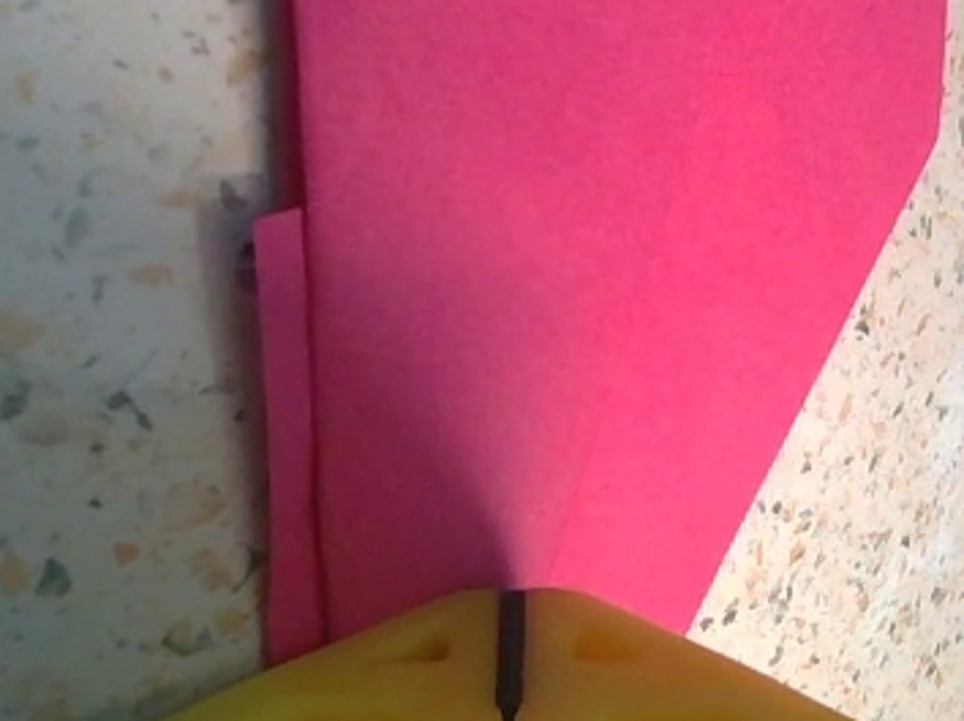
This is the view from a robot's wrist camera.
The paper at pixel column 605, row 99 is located 2 inches from the end effector's fingertips.
